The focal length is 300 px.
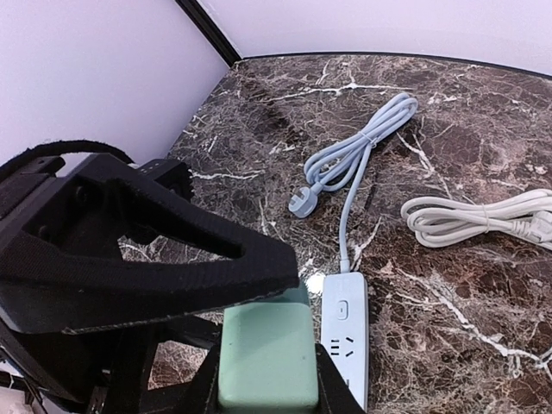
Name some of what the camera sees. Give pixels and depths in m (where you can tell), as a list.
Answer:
- white power strip [345,341]: 0.251 m
- grey cable [354,155]
- green plug [263,349]: 0.071 m
- white coil [483,216]: 0.233 m

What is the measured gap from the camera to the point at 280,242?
90 millimetres

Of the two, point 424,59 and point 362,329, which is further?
point 424,59

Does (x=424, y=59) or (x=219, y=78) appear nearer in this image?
(x=424, y=59)

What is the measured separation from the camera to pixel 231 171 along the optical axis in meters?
0.484

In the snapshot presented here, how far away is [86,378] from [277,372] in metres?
0.074

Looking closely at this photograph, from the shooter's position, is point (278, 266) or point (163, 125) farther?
point (163, 125)

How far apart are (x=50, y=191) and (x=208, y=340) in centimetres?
9.0

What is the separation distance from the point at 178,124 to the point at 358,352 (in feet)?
2.053

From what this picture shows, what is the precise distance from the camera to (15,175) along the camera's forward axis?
0.258 ft

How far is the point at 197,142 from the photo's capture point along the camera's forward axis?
57.9 centimetres

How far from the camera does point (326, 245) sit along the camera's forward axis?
0.339 meters

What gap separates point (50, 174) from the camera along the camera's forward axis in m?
0.089

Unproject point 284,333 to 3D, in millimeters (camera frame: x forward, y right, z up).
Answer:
(75, 4, -34)

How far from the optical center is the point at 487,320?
0.213 meters

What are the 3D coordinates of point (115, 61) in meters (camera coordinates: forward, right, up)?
(0.516, -0.323, 0.308)

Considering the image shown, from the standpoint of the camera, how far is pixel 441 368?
216 mm
